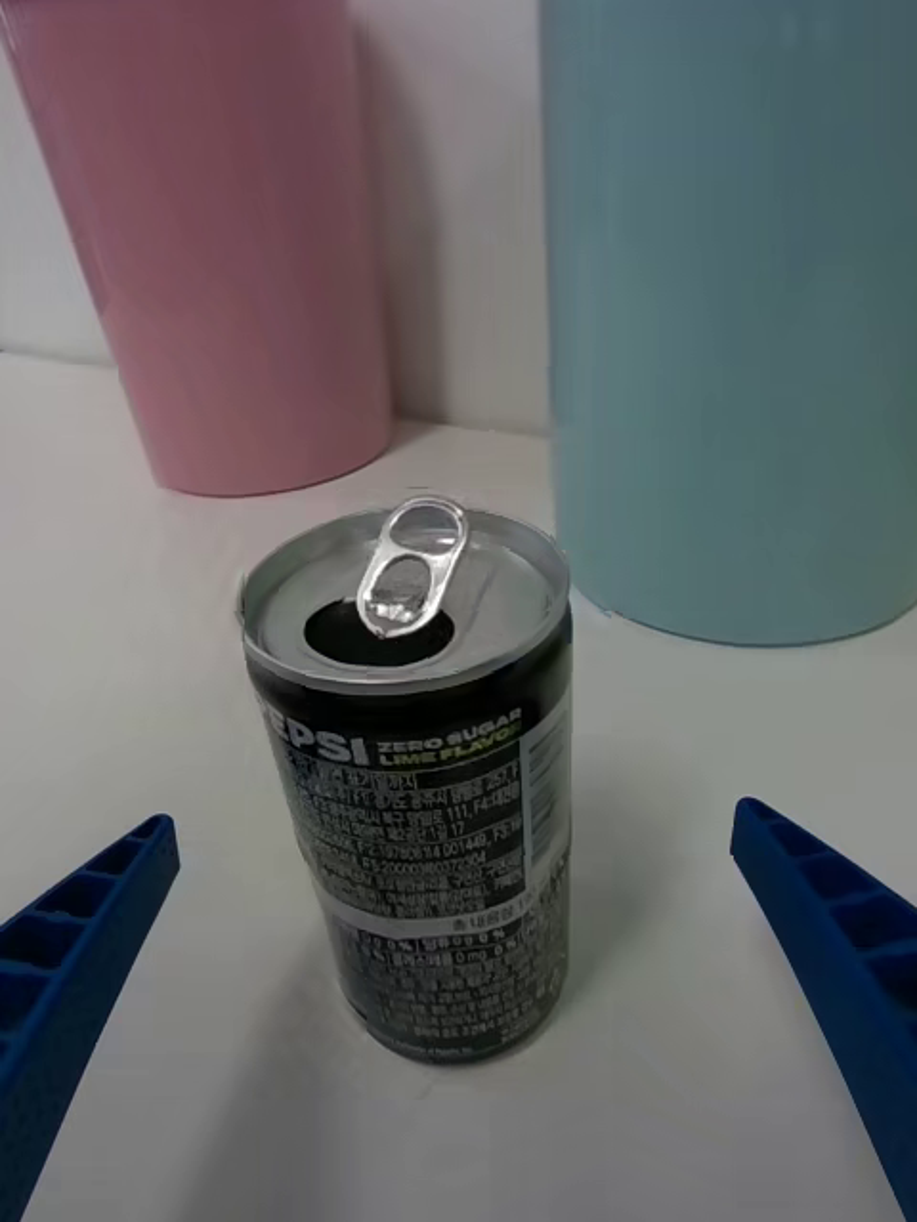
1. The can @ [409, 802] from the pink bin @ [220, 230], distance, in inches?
12.6 inches
